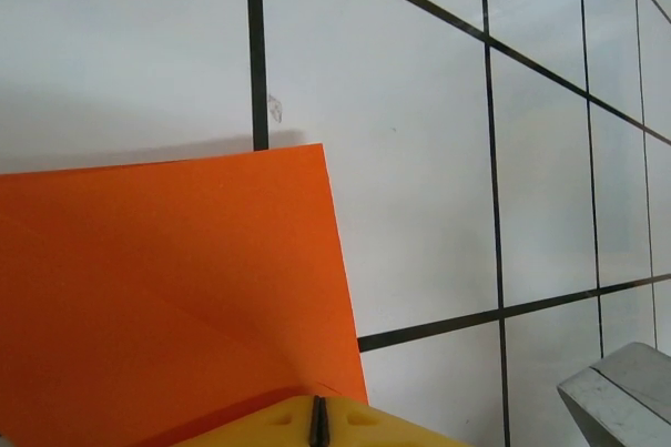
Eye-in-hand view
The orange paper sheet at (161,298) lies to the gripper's left.
